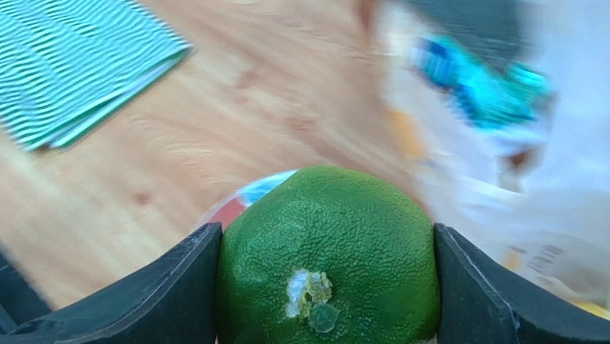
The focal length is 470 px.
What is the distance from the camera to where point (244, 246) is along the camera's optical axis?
0.419 feet

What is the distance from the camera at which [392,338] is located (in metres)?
0.116

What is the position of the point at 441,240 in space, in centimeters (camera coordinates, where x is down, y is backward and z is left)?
(1.9, -12.7, -3.7)

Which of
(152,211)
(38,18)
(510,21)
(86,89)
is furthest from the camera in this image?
(38,18)

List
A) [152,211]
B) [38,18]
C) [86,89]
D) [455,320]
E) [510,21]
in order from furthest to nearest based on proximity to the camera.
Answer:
[38,18], [86,89], [152,211], [510,21], [455,320]

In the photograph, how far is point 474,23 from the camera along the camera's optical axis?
0.443 feet

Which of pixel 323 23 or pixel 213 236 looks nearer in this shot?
pixel 213 236

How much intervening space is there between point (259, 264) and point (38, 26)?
0.590m

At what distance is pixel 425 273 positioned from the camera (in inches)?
4.81

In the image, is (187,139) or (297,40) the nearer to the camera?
(187,139)

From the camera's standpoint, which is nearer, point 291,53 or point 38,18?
point 291,53

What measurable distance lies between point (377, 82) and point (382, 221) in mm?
389

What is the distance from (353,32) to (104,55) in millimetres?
283

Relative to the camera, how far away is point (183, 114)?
0.499m

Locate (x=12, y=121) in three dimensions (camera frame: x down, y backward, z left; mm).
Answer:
(-53, -503, 304)

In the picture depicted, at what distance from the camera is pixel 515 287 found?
3.57 inches

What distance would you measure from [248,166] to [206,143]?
53 mm

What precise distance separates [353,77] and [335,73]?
0.80 inches

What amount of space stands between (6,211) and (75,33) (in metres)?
0.230

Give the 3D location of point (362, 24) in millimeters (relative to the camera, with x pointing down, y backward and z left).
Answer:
(-165, -531, -66)

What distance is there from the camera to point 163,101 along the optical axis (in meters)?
0.512

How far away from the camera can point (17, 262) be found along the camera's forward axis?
431 millimetres

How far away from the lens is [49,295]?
0.412m
